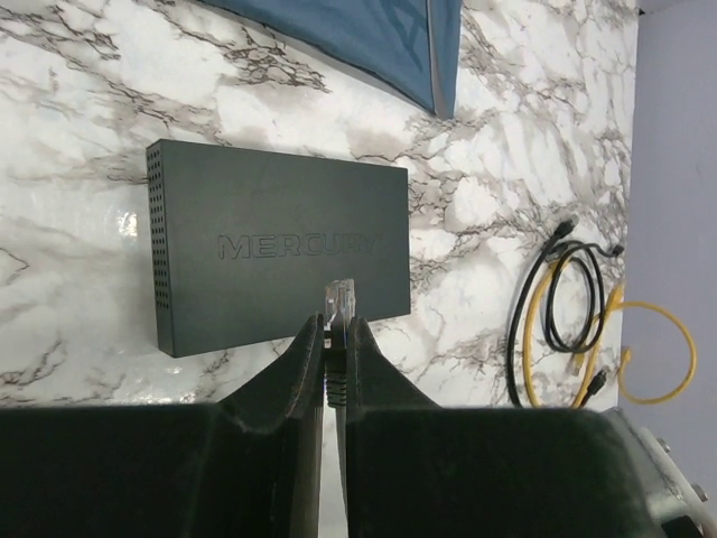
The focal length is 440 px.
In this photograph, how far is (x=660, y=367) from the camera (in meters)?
0.632

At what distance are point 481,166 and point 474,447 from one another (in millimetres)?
391

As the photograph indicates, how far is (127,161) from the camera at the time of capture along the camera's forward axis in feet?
0.677

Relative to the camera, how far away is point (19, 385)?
182 mm

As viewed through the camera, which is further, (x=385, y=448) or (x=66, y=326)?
(x=66, y=326)

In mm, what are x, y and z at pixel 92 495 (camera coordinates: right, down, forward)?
(-19, 15, 30)

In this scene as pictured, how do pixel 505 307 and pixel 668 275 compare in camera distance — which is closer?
pixel 505 307

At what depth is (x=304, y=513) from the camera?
0.070 m

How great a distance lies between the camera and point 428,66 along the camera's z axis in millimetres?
333

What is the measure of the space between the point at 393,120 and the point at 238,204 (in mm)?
155

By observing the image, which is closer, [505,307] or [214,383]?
[214,383]

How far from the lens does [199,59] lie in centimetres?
22.8

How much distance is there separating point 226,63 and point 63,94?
83 millimetres

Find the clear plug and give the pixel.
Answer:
(338, 298)

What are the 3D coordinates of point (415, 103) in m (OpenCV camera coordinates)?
(0.041, -0.131, 0.335)

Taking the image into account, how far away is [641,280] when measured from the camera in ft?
2.155

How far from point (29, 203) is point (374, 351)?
0.168 m

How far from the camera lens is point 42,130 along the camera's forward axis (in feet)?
0.607
